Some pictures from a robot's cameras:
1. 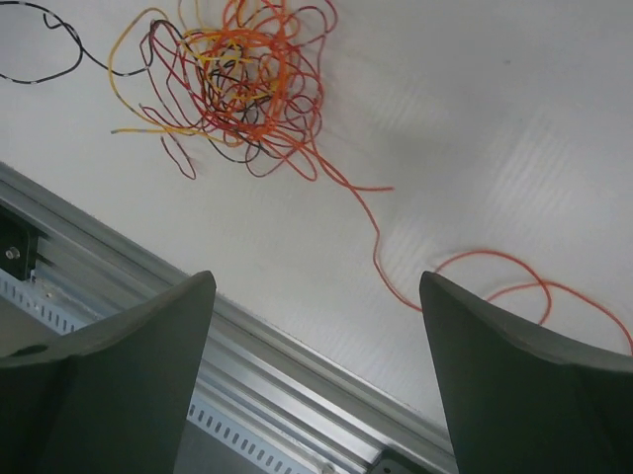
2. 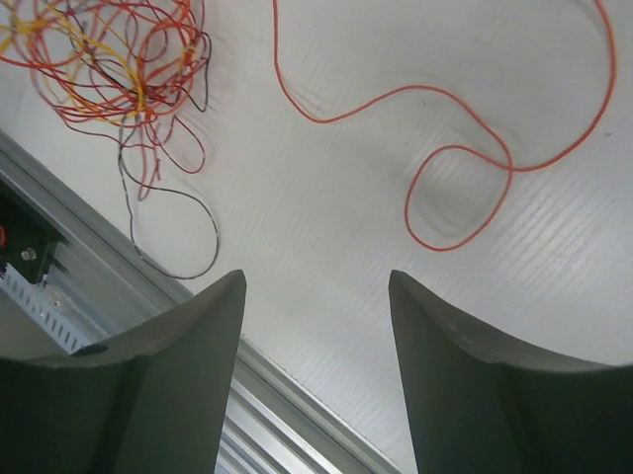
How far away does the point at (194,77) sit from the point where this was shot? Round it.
approximately 29 cm
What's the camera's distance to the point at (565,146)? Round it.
approximately 22 cm
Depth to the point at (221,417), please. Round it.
approximately 12 cm
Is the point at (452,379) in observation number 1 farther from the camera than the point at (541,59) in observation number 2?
nope
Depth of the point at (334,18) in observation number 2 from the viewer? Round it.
approximately 25 cm
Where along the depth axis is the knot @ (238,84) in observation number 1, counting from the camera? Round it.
approximately 28 cm
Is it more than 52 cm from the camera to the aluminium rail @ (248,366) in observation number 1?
nope
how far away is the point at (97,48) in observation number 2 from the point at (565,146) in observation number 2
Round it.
approximately 36 cm
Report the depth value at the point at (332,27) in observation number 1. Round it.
approximately 26 cm
